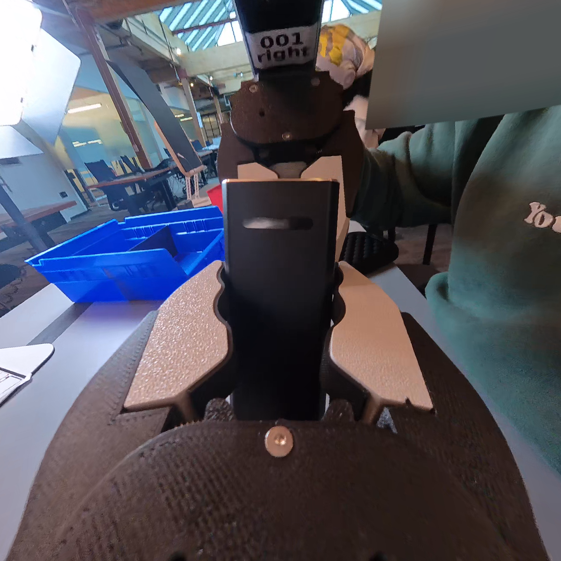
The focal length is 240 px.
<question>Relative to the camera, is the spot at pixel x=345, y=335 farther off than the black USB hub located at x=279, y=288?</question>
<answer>No</answer>
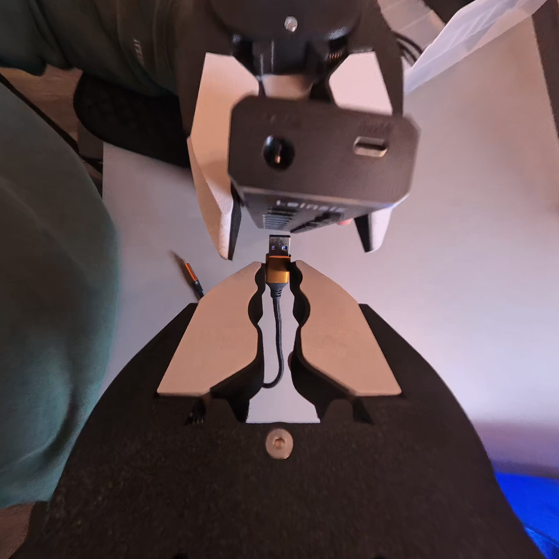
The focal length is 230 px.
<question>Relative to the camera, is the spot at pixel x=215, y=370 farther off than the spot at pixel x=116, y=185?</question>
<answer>No</answer>
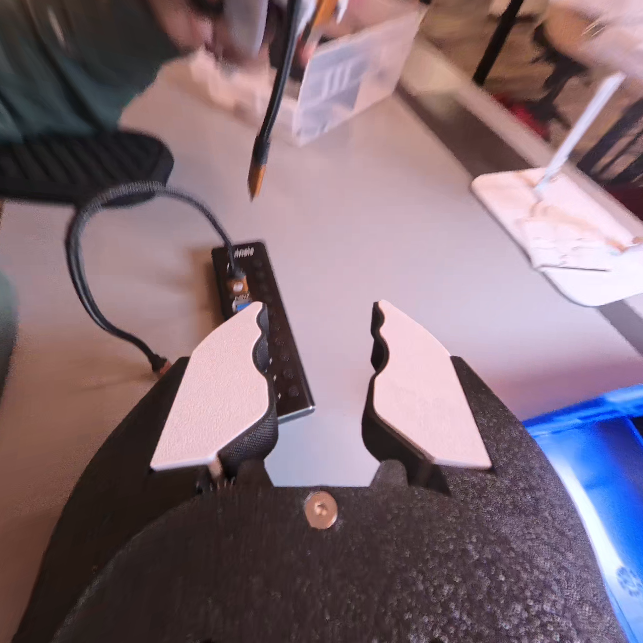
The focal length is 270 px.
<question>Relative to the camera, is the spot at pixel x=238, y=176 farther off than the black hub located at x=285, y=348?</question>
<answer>Yes</answer>
